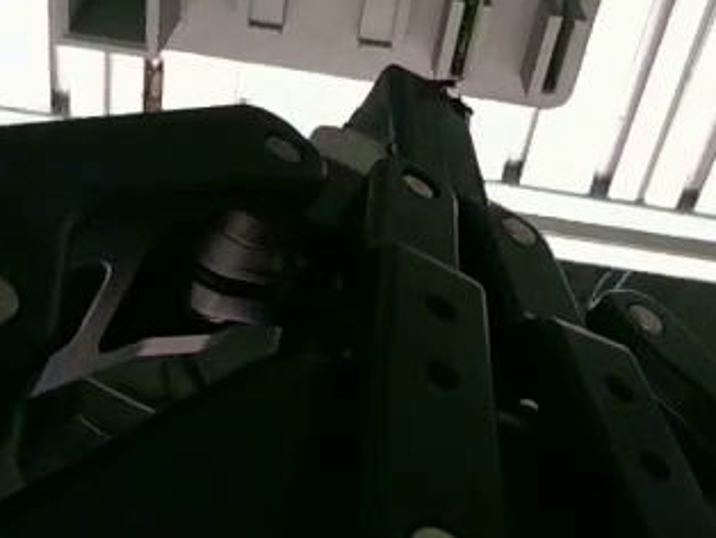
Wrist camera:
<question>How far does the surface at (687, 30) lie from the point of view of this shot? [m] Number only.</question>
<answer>0.353</answer>
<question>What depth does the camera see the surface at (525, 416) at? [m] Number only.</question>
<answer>0.099</answer>
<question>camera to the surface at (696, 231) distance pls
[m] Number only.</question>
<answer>0.411</answer>
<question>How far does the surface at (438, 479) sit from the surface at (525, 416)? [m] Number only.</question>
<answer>0.029</answer>
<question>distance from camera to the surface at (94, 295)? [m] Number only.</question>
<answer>0.096</answer>
